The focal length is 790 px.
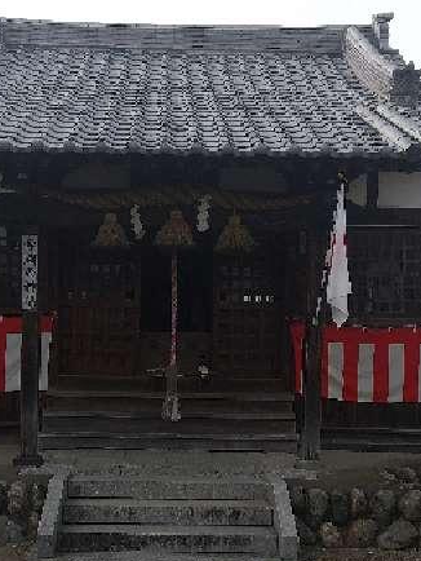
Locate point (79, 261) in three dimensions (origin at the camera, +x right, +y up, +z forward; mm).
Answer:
(-2128, 296, 12832)

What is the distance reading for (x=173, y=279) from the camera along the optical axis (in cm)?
1140

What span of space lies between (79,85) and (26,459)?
21.6 feet

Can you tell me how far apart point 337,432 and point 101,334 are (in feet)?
13.4

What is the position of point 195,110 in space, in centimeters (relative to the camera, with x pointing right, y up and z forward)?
(-24, 253, 1234)

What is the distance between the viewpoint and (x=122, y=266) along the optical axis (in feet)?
42.1

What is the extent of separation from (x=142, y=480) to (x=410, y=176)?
6.13 m

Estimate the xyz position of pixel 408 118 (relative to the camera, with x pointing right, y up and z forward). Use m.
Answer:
(2.78, 2.24, 11.63)

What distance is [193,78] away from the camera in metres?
14.6

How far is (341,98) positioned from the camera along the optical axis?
1346 cm

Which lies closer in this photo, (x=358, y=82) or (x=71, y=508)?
(x=71, y=508)

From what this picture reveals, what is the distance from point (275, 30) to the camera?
650 inches

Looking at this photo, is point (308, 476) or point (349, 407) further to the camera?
point (349, 407)

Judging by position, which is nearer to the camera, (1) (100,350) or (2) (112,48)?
(1) (100,350)

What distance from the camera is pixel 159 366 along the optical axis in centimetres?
1281

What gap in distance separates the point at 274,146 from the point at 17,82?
5.88m

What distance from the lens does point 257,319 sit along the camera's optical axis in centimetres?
1287

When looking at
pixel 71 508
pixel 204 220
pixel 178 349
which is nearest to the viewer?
pixel 71 508

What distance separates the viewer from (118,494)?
9.56 m

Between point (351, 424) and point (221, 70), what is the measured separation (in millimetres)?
7069

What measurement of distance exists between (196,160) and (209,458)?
13.5 feet

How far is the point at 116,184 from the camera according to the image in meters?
12.2

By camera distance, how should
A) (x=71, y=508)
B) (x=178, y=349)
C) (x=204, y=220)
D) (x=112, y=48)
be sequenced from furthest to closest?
(x=112, y=48) → (x=178, y=349) → (x=204, y=220) → (x=71, y=508)
